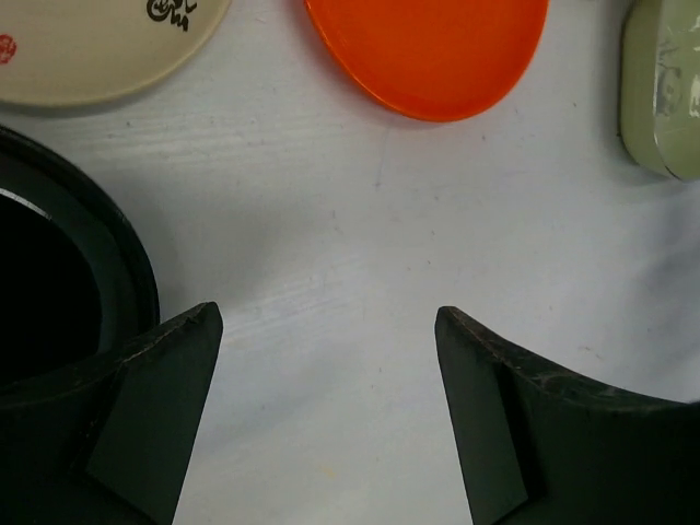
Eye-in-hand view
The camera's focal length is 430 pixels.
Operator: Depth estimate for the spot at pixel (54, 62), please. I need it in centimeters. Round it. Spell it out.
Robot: sixteen centimetres
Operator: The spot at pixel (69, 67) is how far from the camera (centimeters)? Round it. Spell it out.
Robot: sixteen centimetres
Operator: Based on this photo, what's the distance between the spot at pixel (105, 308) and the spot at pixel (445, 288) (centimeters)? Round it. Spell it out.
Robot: eighteen centimetres
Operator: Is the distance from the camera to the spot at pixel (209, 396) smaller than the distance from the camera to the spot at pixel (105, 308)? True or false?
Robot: false
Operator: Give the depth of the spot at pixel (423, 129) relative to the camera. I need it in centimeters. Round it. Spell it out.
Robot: twenty-four centimetres
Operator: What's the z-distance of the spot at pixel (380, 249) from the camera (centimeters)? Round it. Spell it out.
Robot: twenty-four centimetres
